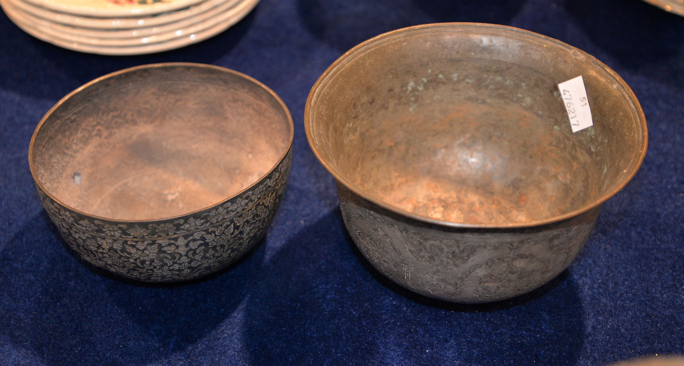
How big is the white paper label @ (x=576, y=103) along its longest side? I'd put the white paper label @ (x=576, y=103) at 30 millimetres.
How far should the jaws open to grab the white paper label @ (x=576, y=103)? Around 14 millimetres across.
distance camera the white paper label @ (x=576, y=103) Depth: 524 millimetres.
